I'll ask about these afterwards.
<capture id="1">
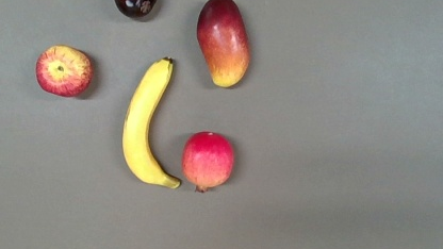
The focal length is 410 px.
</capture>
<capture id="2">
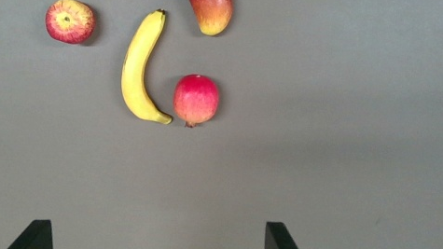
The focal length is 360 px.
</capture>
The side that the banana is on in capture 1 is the left.
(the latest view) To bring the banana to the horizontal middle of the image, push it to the right.
